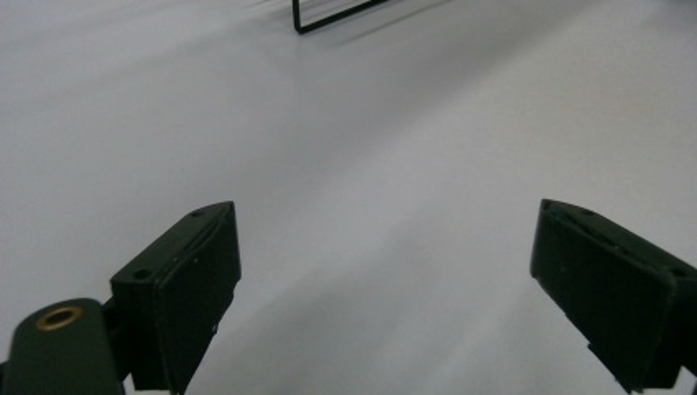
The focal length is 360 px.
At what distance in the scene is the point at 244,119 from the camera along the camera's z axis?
7.39 inches

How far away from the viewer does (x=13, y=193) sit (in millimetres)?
152

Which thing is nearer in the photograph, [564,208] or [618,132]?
[564,208]

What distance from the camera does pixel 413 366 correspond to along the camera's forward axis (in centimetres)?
12.3

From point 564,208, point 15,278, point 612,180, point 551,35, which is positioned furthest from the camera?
point 551,35

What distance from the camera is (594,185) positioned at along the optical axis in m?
0.18

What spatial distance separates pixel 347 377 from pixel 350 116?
12.9 centimetres

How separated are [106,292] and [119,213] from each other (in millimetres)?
36

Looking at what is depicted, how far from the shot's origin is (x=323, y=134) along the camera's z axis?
0.18 meters

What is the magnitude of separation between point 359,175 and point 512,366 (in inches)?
3.89

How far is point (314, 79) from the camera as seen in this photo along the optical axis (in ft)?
0.69

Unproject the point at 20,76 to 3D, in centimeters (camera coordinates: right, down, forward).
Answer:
(-18.1, -6.7, 19.6)

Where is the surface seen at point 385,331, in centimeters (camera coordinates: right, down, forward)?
(1.3, 4.8, 12.9)

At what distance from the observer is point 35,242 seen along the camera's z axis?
0.14 meters

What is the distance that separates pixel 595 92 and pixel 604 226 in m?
0.19

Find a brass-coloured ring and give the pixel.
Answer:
(60, 316)

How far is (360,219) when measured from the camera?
0.16m
